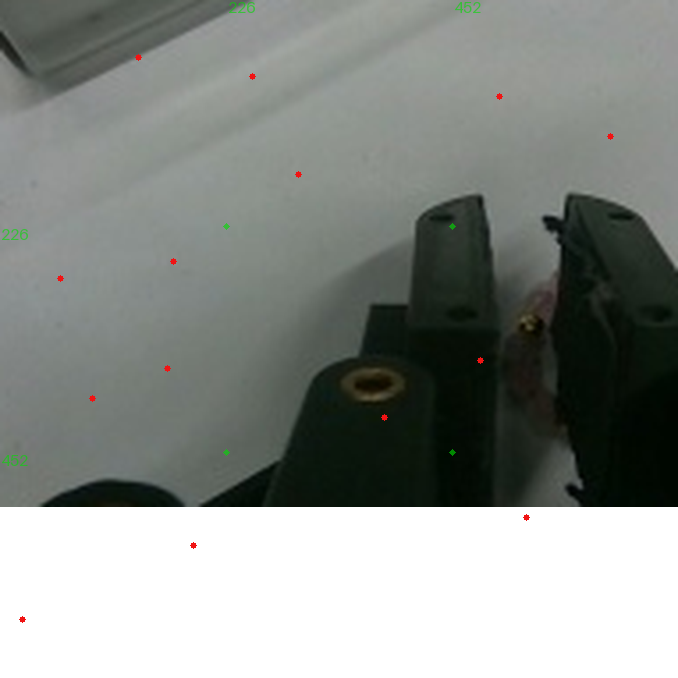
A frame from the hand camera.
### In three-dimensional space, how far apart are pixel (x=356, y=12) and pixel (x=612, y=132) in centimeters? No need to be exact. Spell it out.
Five centimetres.

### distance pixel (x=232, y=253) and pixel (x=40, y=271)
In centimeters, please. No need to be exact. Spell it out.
Three centimetres.

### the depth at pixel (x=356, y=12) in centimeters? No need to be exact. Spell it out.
Fourteen centimetres.

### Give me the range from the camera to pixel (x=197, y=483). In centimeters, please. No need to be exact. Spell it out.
Eleven centimetres.

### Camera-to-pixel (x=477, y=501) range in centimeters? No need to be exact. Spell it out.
Seven centimetres.

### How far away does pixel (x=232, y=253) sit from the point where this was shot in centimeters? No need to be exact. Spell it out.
Twelve centimetres.

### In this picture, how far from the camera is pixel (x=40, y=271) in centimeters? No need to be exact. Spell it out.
Twelve centimetres.

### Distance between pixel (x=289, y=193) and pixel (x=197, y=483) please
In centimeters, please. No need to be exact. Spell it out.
Five centimetres.

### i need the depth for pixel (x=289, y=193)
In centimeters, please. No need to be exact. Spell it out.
Thirteen centimetres.

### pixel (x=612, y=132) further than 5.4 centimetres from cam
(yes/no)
Yes.

